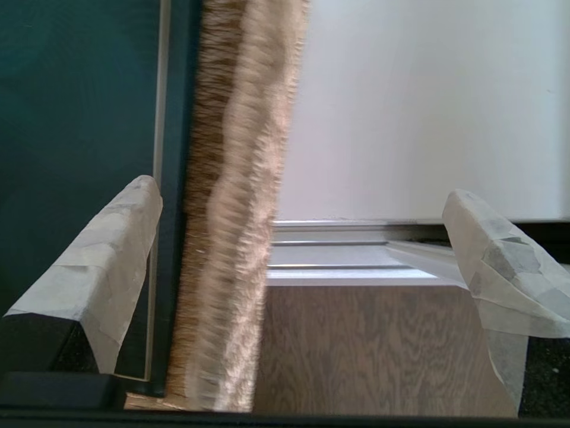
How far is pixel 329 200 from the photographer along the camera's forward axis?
0.21 metres

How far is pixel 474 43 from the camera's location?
0.696 ft

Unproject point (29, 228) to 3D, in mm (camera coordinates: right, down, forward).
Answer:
(-133, 8, 192)

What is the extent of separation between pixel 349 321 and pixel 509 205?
22.91 inches

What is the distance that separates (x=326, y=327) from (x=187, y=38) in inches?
26.34

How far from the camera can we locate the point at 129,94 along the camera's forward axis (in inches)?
6.88

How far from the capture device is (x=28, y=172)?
0.18 m

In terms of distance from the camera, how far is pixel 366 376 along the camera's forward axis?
74.3 cm

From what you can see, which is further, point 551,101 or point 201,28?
point 551,101

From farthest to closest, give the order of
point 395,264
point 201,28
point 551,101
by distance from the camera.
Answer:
1. point 395,264
2. point 551,101
3. point 201,28

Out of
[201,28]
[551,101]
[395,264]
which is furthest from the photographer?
[395,264]

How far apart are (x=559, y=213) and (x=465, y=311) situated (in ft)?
1.98

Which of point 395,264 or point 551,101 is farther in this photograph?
point 395,264

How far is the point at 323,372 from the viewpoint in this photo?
2.449 feet

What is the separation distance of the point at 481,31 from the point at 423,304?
2.034 feet

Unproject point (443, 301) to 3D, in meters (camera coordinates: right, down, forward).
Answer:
(0.303, 0.168, 0.744)

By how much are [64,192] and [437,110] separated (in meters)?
0.20

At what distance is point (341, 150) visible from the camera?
213 mm

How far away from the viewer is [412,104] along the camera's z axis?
21.2cm

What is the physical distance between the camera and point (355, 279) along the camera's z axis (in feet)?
2.27

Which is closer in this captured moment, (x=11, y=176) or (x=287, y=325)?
(x=11, y=176)

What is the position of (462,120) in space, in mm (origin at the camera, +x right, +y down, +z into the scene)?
(96, -50, 210)
